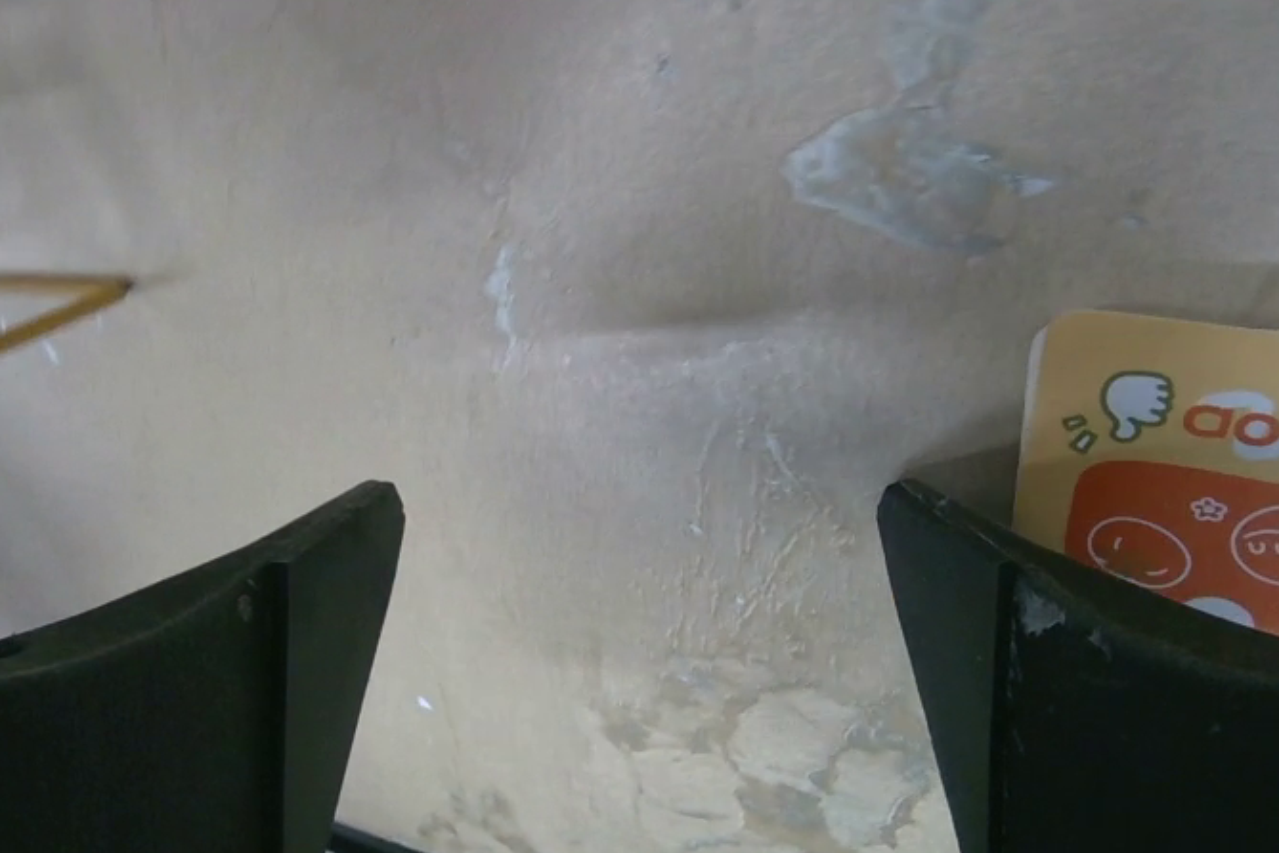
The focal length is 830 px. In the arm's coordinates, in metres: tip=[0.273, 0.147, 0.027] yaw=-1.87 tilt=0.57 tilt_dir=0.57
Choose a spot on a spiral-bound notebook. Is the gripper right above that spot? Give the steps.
Spiral-bound notebook: pixel (1234, 461)
Going straight down, the gripper lands at: (688, 440)
Offset right in the picture ~ 0.086 m
Offset up in the picture ~ 0.027 m (as if seen from straight overhead; perspective puts the point's pixel below the landing spot)
Picture right, in the arm's axes = (cos(yaw), sin(yaw)) = (cos(-1.87), sin(-1.87)) = (-0.295, -0.956)
Picture up, in the arm's axes = (-sin(yaw), cos(yaw)) = (0.956, -0.295)
Move = offset right * picture right + offset up * picture up = 0.086 * (-0.295, -0.956) + 0.027 * (0.956, -0.295) = (0.000, -0.090) m
Target = tip + move = (0.273, 0.147) + (0.000, -0.090) = (0.273, 0.057) m
Distance to move = sqrt(0.000**2 + (-0.090)**2) = 0.090 m
Lined up (within 0.02 m)? 0.090 >= 0.02, so no
